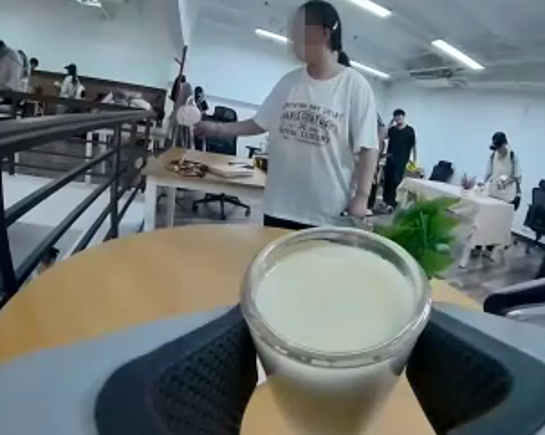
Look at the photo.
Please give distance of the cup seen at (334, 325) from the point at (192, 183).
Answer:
141.2 centimetres
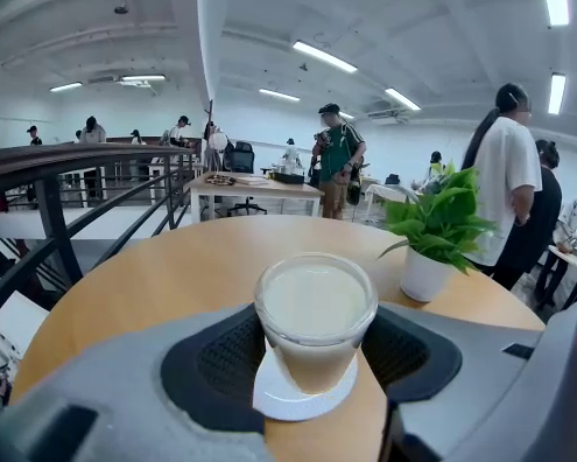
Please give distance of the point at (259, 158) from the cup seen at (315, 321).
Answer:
625.9 centimetres
